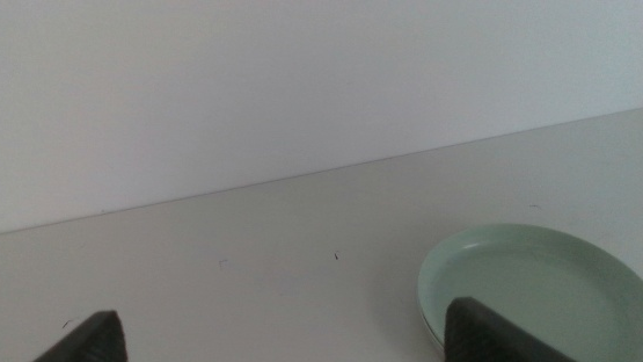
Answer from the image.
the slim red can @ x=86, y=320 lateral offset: Not visible.
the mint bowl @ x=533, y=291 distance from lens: 49.2 cm.
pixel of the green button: Not in the image.
